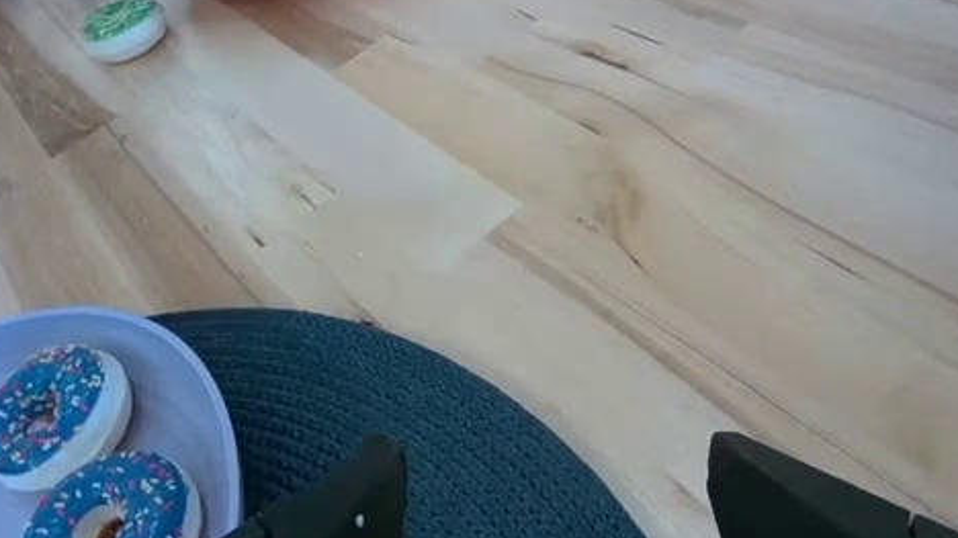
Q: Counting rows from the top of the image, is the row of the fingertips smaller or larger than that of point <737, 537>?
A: smaller
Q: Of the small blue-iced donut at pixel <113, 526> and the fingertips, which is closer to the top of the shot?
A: the fingertips
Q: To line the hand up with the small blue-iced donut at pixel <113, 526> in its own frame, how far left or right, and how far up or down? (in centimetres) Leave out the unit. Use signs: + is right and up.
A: -11.6, -5.6
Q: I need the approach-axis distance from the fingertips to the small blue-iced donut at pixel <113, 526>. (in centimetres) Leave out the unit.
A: 5.7
